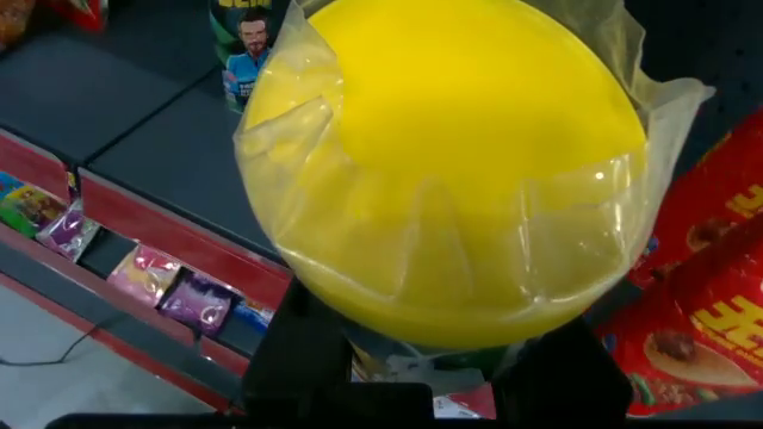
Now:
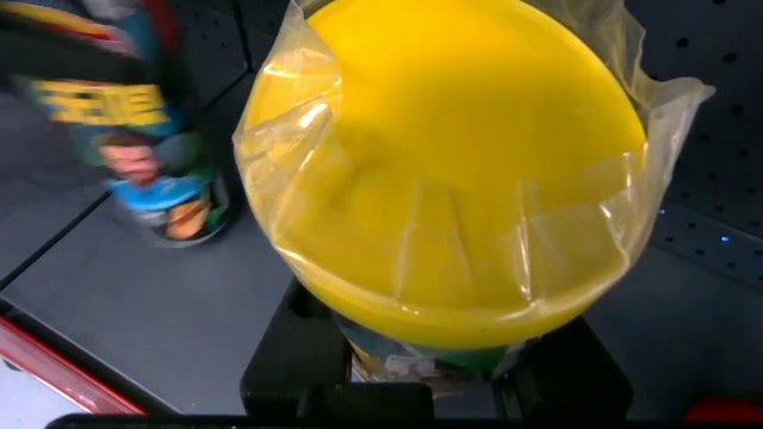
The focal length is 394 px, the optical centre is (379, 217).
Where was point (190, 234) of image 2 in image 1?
hidden
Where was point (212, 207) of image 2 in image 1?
hidden
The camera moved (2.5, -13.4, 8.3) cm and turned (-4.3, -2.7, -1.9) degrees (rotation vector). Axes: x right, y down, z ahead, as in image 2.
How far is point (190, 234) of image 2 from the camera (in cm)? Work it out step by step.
Match in image 1: hidden, so can't triangulate
Estimated depth ~ 26.6 cm
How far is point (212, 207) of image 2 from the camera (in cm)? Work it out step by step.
Match in image 1: hidden, so can't triangulate
Estimated depth ~ 26.7 cm
